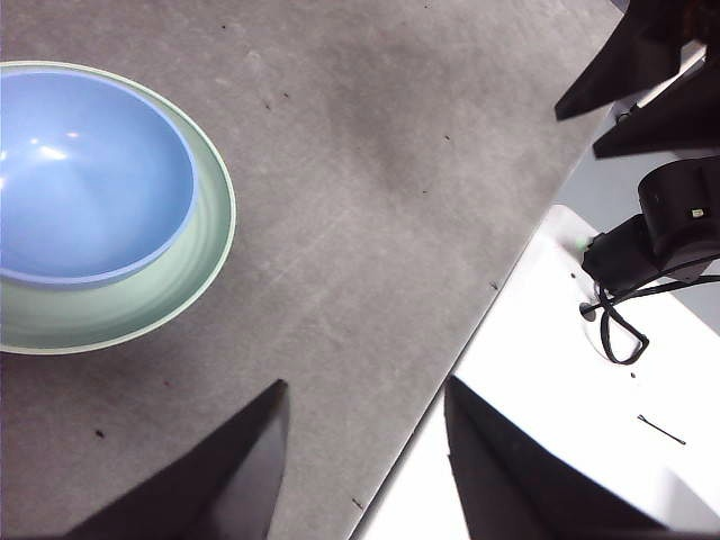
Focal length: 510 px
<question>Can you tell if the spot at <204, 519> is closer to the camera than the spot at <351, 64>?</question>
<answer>yes</answer>
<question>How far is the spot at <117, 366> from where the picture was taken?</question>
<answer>~30.3 cm</answer>
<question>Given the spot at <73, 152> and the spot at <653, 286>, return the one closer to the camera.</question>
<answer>the spot at <73, 152></answer>
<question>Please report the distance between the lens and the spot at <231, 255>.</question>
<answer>~36.3 cm</answer>
